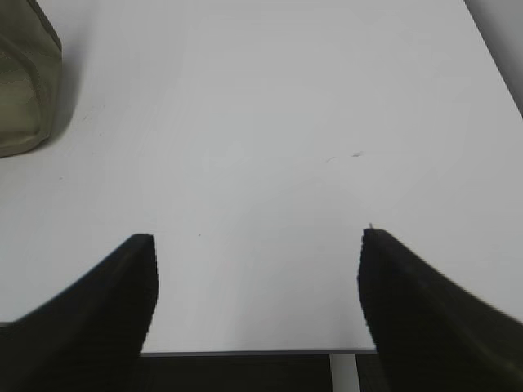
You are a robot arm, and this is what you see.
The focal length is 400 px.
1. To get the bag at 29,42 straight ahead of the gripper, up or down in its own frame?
The gripper should go up.
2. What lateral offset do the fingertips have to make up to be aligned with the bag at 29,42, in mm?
Maybe 199 millimetres left.
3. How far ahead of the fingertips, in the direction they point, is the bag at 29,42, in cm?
Still 28.4 centimetres.
